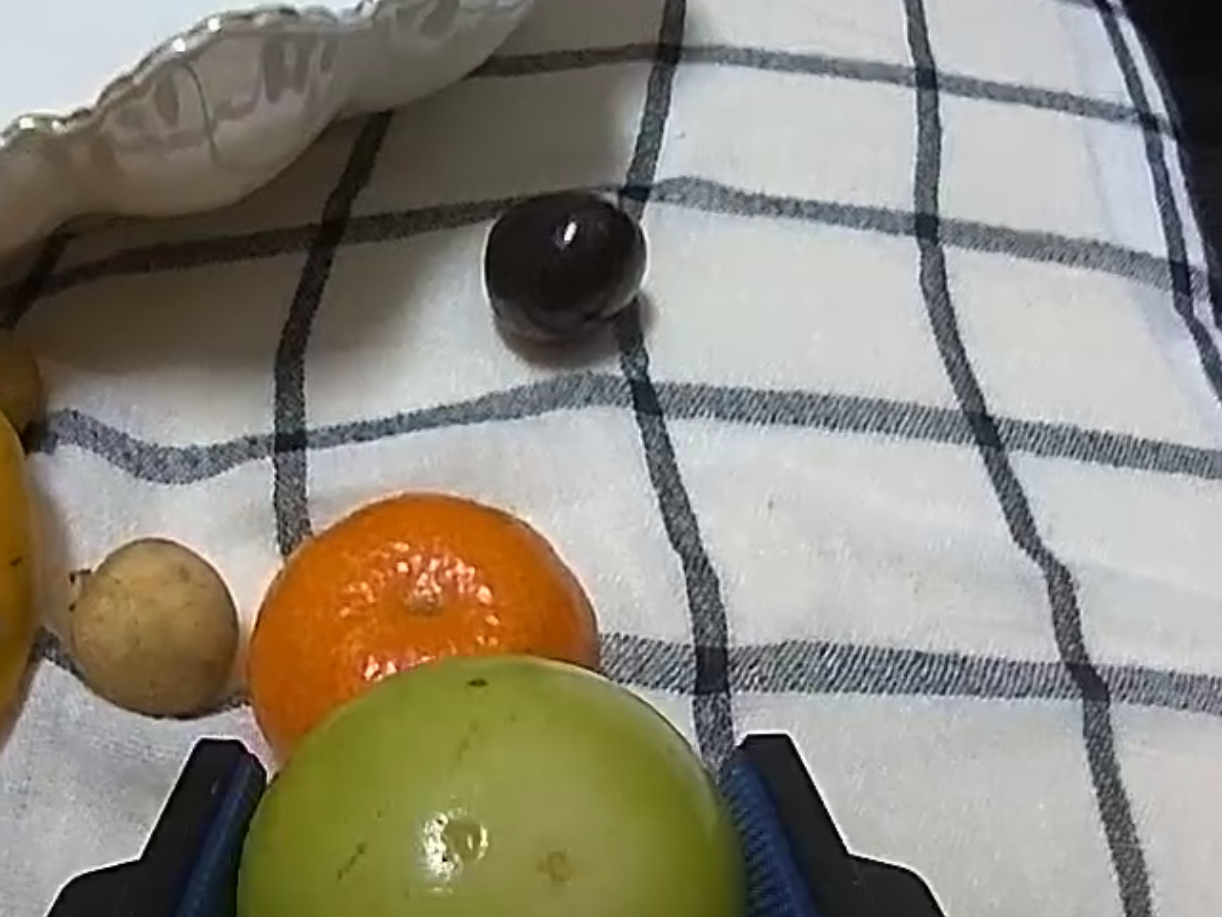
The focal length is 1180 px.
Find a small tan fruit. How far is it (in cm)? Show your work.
Location: (149, 612)
Endpoints: (144, 714), (164, 540)
Size in the image = sqrt((164 - 144)^2 + (714 - 540)^2) = 175 px
True size: about 2.5 cm
Depth = focal length * true size / size in the image = 1180 * 2.5 / 175 = 16.9 cm
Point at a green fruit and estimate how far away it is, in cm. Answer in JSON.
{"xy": [488, 879], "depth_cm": 8.6}
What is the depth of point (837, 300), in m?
0.219
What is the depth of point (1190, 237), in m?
0.230
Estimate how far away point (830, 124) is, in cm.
25.0
